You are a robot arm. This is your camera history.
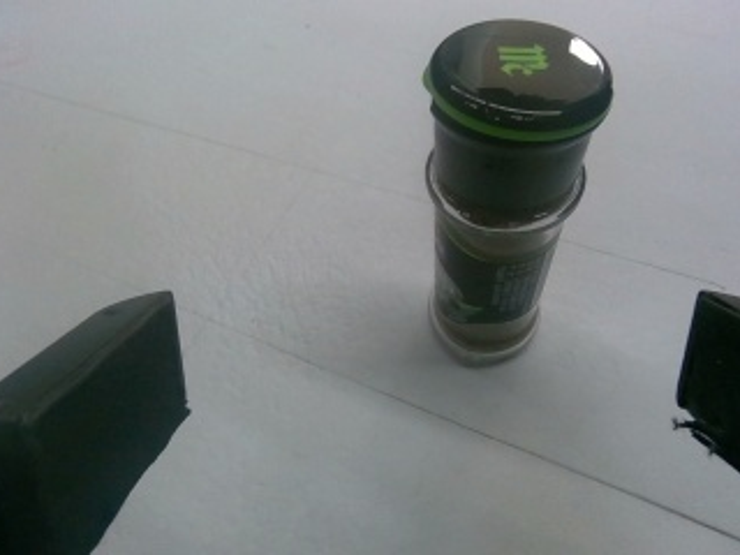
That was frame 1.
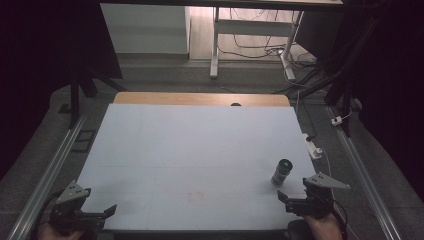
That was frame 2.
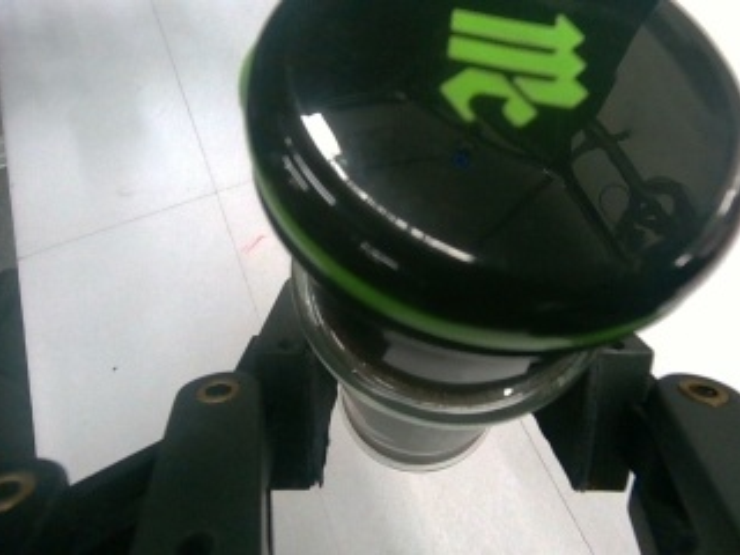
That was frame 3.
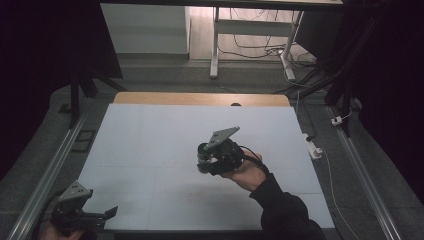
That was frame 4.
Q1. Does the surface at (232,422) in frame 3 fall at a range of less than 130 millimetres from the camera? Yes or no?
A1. Yes

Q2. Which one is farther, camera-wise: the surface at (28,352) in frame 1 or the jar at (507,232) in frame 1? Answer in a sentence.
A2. The surface at (28,352) in frame 1 is the more distant one.

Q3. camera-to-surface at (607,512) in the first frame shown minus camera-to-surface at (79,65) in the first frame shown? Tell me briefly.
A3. Depth difference is -174 millimetres.

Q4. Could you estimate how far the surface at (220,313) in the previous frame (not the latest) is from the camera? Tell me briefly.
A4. It's 248 millimetres away.

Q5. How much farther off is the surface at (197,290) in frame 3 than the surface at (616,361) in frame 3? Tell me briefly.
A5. Approximately 181 millimetres.

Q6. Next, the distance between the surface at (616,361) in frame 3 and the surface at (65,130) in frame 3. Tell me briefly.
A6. Around 333 millimetres, point to point.

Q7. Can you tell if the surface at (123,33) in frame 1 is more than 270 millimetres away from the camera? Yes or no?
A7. Yes

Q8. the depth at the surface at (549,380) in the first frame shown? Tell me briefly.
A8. Roughly 183 millimetres.

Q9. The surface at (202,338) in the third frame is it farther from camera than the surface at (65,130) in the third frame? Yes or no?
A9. No

